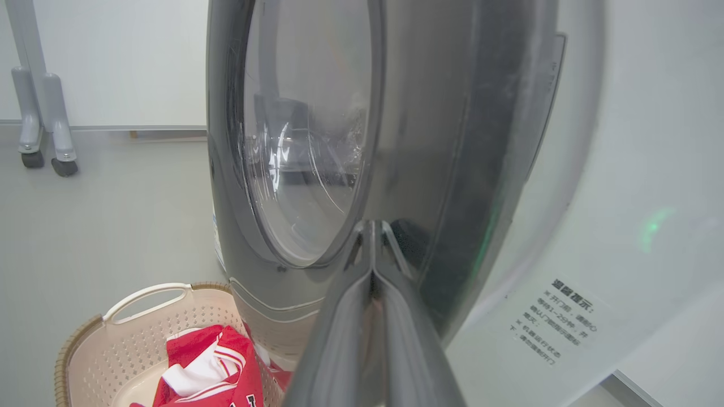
**Question:** please estimate depth for the spot at <148, 193>
**Answer:** Around 795 mm.

**Question:** What's the distance to the spot at <211, 390> from the camera position?
**Answer:** That's 366 mm.

**Question:** How far away from the viewer does the spot at <637, 390> sit?
**Answer:** The depth is 625 mm.

**Question:** How much depth separates the spot at <227, 358> from the spot at <54, 178>?
**Answer:** It's 311 mm farther away.

**Question:** Identify the one closer to the camera: the spot at <83, 218> or the spot at <218, 319>.
**Answer:** The spot at <218, 319> is the nearer one.

